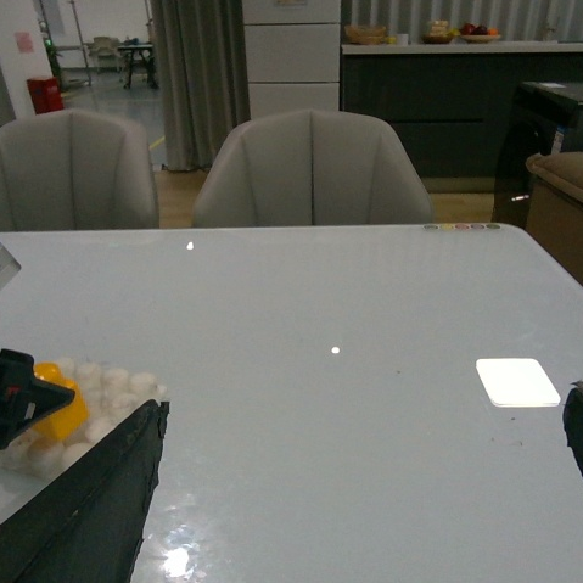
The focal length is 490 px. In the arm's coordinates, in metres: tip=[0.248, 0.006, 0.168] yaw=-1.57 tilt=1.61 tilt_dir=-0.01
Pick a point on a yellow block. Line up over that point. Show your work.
Yellow block: at (67, 418)
Spot straight below the gripper: below the image
Gap right in the image ≈ -0.205 m
Gap up in the image ≈ 0.220 m
Image right, in the arm's axes = (cos(yaw), sin(yaw)) = (cos(-1.57), sin(-1.57)) = (0.001, -1.000)
Image up, in the arm's axes = (-sin(yaw), cos(yaw)) = (1.000, 0.001)
Move = gap right × image right + gap up × image up = -0.205 × (0.001, -1.000) + 0.220 × (1.000, 0.001) = (0.220, 0.205) m
New position = tip + move = (0.248, 0.006) + (0.220, 0.205) = (0.468, 0.211) m
Distance to move = √(0.220² + 0.205²) = 0.301 m
Lined up already (within 0.02 m)? 0.301 ≥ 0.02, so no
